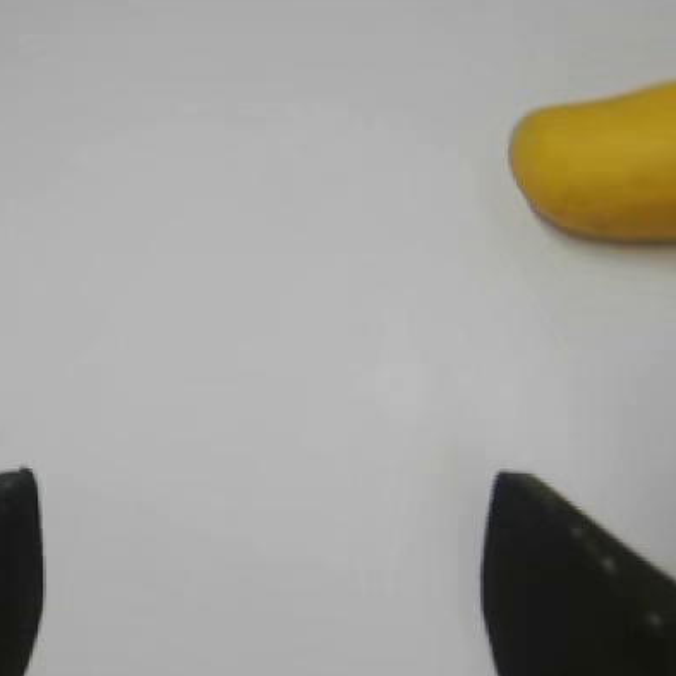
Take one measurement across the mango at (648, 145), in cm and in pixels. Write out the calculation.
Actual span: about 6.0 cm
Opposite edges: (648, 88), (648, 242)
Span in the image = 242 - 88 = 154 px
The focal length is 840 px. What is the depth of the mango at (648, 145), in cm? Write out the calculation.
Depth = focal length * actual span / span in the image = 840 * 6.0 / 154 = 32.7 cm
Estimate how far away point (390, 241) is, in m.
0.408
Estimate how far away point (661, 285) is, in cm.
34.7
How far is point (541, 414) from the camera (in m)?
0.350
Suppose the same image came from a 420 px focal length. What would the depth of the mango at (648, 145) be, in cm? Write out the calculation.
Depth = focal length * actual span / span in the image = 420 * 6.0 / 154 = 16.4 cm
